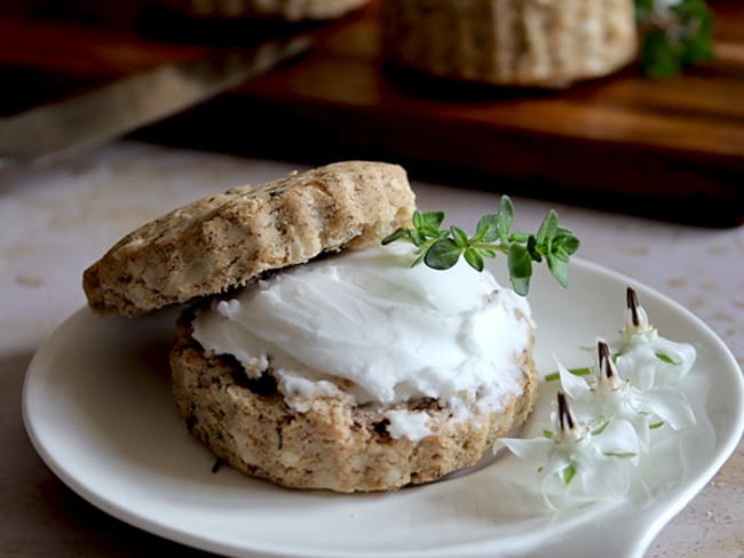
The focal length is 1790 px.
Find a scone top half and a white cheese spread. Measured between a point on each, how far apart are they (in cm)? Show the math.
Scone top half: at (250, 234), depth: about 31.2 cm
White cheese spread: at (377, 333), depth: about 31.8 cm
Offset across the image: about 2.8 cm
Depth offset = 31.8 - 31.2 = 0.6 cm
Total distance = sqrt(offset across the image^2 + depth offset^2) = sqrt(2.8^2 + 0.6^2) = 2.9 cm
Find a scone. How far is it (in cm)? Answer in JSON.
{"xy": [326, 334], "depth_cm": 31.7}
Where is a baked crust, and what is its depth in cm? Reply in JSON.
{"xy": [325, 428], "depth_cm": 30.8}
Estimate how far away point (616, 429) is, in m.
0.308
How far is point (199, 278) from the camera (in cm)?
31.5
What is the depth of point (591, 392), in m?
0.318
